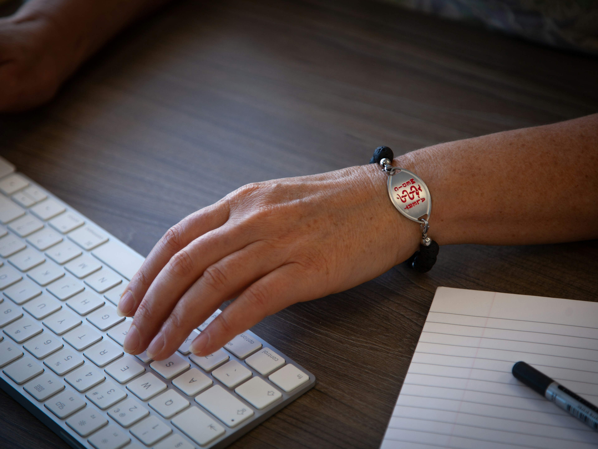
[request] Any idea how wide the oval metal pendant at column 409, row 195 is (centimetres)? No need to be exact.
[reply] 2 centimetres
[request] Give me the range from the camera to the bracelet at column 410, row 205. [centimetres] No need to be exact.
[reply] 40 centimetres
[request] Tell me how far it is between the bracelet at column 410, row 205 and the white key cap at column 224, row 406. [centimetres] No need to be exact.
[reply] 16 centimetres
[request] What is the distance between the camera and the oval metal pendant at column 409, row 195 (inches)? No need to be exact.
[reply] 16 inches
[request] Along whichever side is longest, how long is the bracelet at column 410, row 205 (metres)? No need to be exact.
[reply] 0.07 metres
